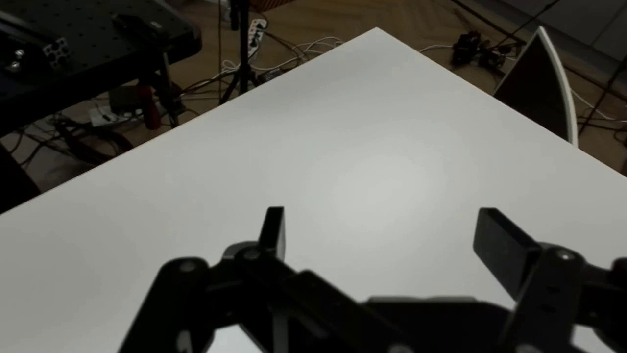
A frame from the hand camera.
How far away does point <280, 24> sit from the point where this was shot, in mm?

2061 mm

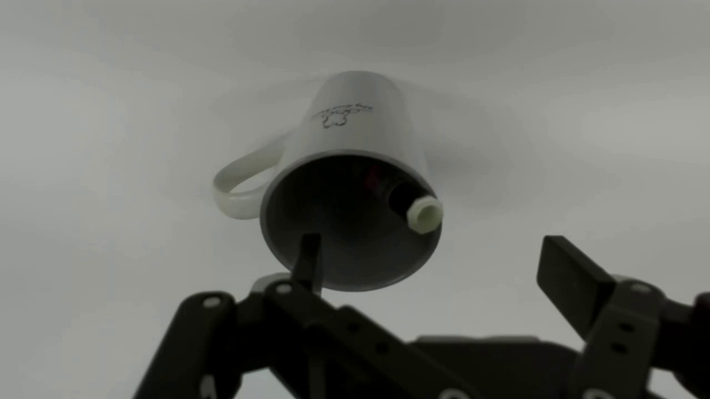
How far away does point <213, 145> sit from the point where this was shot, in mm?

314 mm

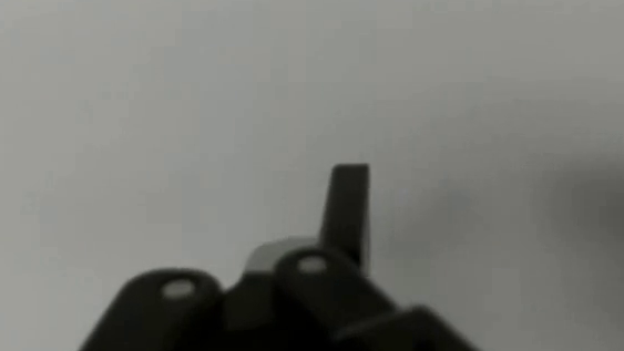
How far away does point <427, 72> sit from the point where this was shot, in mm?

234 mm

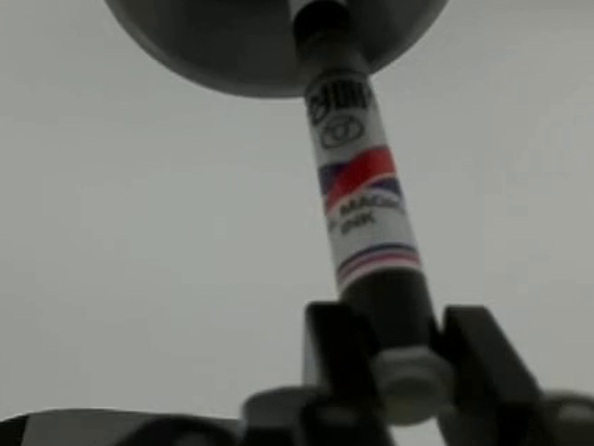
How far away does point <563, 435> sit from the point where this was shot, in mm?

125 mm

